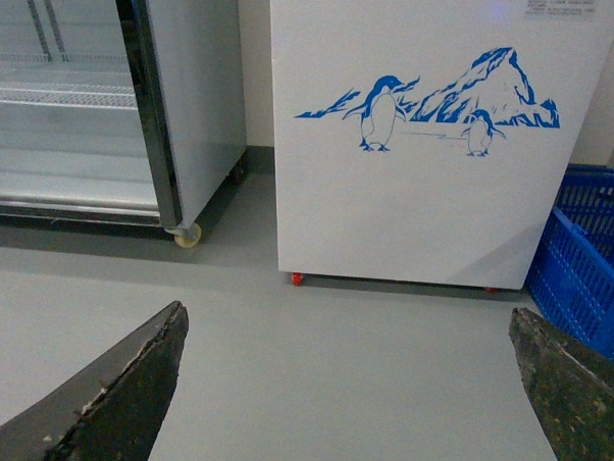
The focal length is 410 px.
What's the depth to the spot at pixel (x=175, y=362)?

The camera sees the spot at pixel (x=175, y=362) at a depth of 9.4 centimetres.

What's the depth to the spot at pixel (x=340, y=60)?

The camera sees the spot at pixel (x=340, y=60) at a depth of 62.6 centimetres.

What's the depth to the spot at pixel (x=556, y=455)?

The camera sees the spot at pixel (x=556, y=455) at a depth of 8.3 centimetres.

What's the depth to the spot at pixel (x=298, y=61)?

The camera sees the spot at pixel (x=298, y=61) at a depth of 63.1 centimetres.

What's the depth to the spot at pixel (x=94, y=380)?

The camera sees the spot at pixel (x=94, y=380) at a depth of 7.1 centimetres.

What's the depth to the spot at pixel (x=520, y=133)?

The camera sees the spot at pixel (x=520, y=133) at a depth of 65.8 centimetres.

